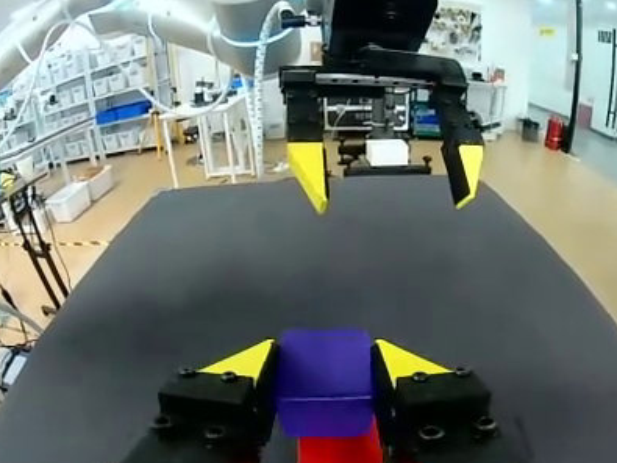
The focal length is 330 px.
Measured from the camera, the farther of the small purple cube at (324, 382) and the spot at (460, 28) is the spot at (460, 28).
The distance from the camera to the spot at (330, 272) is 0.39m.
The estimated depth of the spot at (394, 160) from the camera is 2.41m.
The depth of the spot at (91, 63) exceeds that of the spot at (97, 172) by 0.65m.
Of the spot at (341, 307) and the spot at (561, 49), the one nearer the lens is the spot at (341, 307).
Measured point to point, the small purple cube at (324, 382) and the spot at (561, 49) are 4.98m apart.
